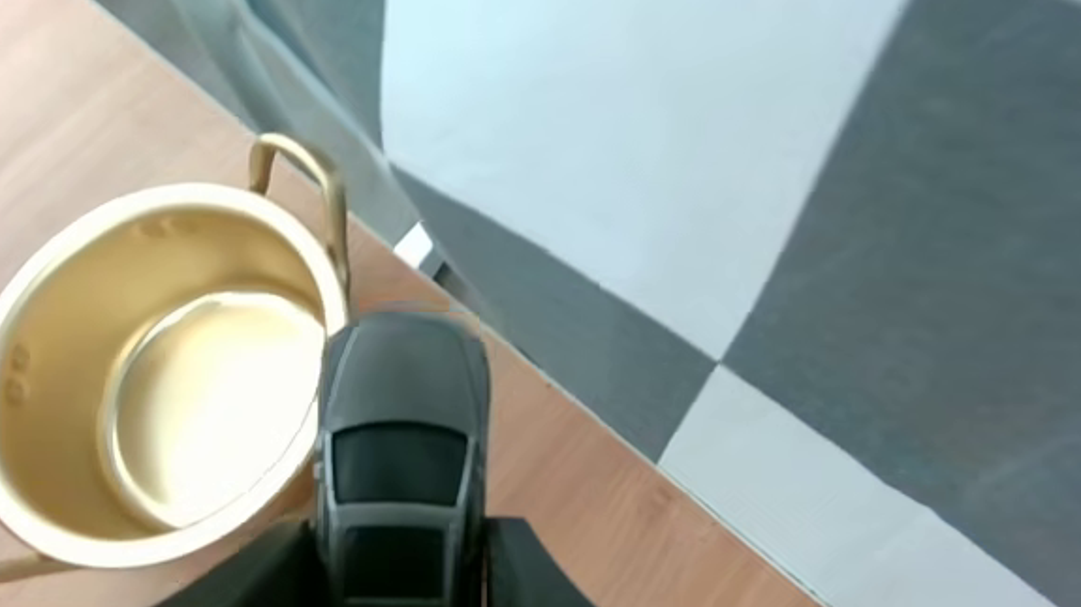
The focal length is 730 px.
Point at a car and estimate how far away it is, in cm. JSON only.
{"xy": [407, 384], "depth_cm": 11.2}
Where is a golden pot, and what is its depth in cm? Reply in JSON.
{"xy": [168, 286], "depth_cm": 32.8}
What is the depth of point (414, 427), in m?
0.109
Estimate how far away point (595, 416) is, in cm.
31.4
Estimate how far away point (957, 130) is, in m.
0.134
